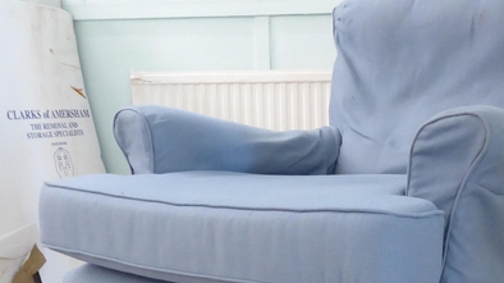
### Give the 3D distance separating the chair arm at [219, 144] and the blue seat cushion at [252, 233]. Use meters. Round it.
It comes to 0.6 m.

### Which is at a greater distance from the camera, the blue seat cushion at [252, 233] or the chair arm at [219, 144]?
That would be the chair arm.

